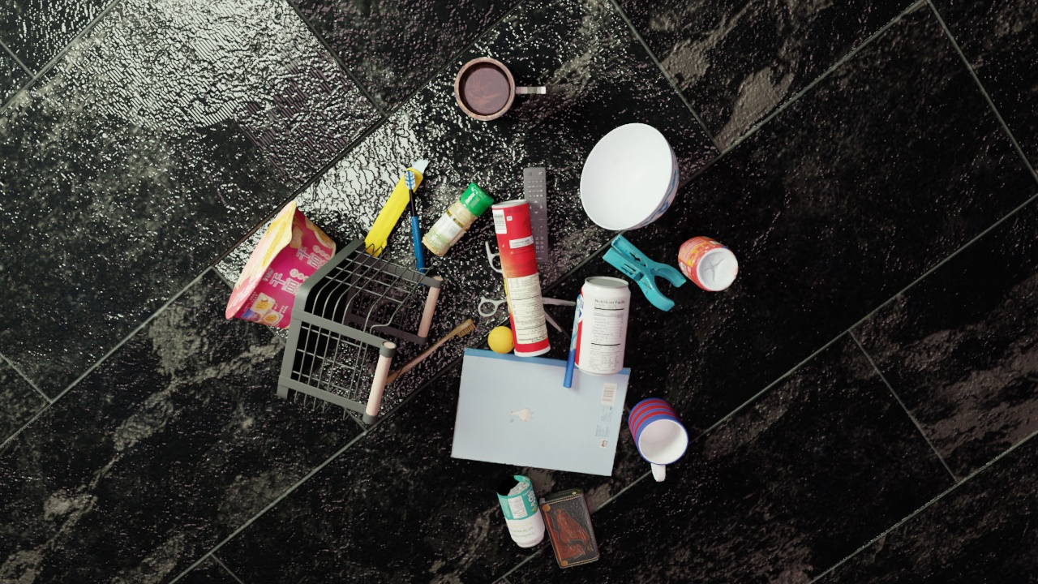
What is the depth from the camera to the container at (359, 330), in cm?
97.5
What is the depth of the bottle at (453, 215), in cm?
104.0
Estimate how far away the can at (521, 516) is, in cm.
115.1
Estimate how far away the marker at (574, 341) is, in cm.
109.9
